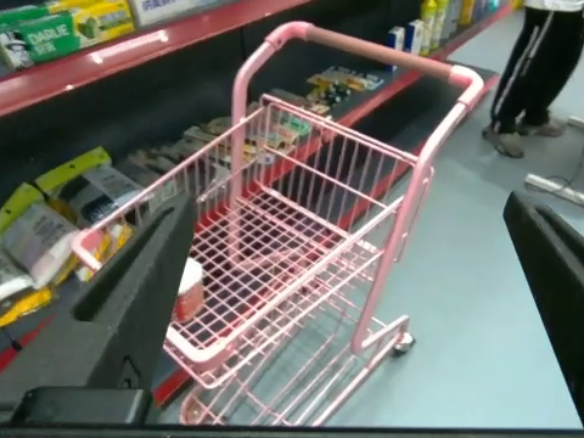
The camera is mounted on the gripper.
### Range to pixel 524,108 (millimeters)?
Approximately 1839 millimeters

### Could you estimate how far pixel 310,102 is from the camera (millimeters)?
Approximately 1320 millimeters

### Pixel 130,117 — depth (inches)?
Approximately 40.8 inches

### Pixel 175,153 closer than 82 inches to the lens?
Yes

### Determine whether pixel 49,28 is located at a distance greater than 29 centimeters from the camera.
Yes

